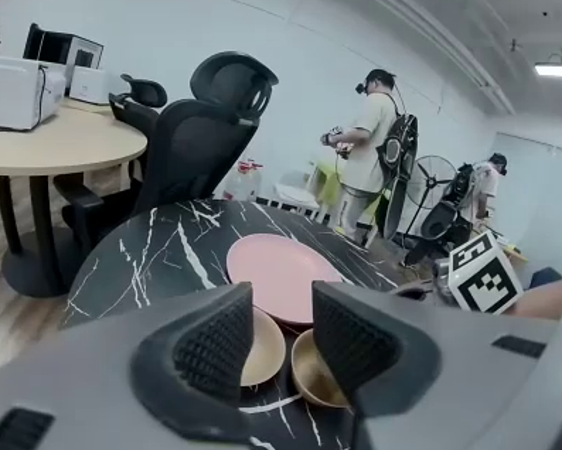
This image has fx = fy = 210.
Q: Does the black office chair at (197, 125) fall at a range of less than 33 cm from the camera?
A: no
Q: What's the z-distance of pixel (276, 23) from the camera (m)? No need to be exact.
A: 1.60
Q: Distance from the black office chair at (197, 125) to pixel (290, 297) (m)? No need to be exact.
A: 0.44
